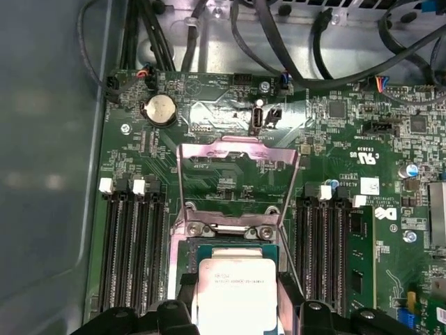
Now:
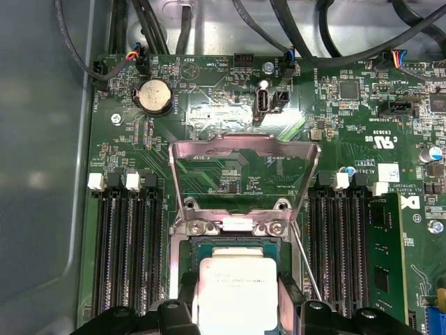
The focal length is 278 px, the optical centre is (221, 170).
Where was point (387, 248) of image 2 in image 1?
[362, 254]
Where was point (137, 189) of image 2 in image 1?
[143, 193]
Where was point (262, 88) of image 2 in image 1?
[258, 106]
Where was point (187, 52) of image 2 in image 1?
[192, 69]
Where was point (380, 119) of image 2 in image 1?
[364, 137]
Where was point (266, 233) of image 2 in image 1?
[257, 237]
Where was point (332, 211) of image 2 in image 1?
[317, 219]
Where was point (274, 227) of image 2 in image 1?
[264, 232]
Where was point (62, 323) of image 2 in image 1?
[71, 310]
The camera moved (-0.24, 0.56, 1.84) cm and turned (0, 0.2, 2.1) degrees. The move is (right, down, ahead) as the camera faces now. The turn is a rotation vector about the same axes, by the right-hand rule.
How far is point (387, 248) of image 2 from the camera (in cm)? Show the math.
In image 1: (362, 254)
Lens distortion: small
With the camera's turn undone = (362, 254) rotated by (0, -0.2, -2.1) degrees = (364, 249)
Disparity in x = 364 − 387 = -23 px
Pixels from centre = 364 − 221 = 143 px
Depth = (focal length × move right − pixels from centre × move ahead) ÷ disparity = (278 × (-0.24) − 143 × 1.84) ÷ (-23) = (-66.72 − 263.12) ÷ (-23) = -329.84 ÷ (-23) = 14.3 cm
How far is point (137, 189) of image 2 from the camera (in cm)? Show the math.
In image 1: (143, 193)
Lens distortion: small
With the camera's turn undone = (143, 193) rotated by (0, -0.2, -2.1) degrees = (143, 196)
Disparity in y = 196 − 189 = 7 px, too small to triangulate
Depth ≈ 15.1 cm
